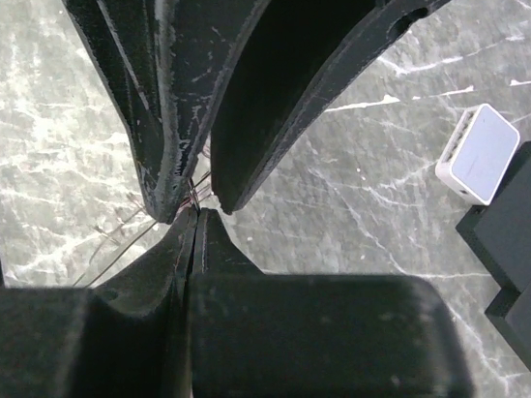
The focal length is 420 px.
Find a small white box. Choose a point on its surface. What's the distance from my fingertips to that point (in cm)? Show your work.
Where the fingertips would meet: at (201, 216), depth ≈ 14.9 cm
Small white box: at (479, 154), depth ≈ 47.9 cm
Forward = object depth − fingertip depth = 47.9 − 14.9 = 33.0 cm
Right of the fingertips ≈ 30.7 cm
Down from the fingertips ≈ -2.9 cm
Total distance = √(forward² + right² + down²) = √(33.0² + 30.7² + (-2.9)²) = 45.2 cm
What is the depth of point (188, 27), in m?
0.068
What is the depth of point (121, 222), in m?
0.384
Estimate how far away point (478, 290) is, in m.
0.489
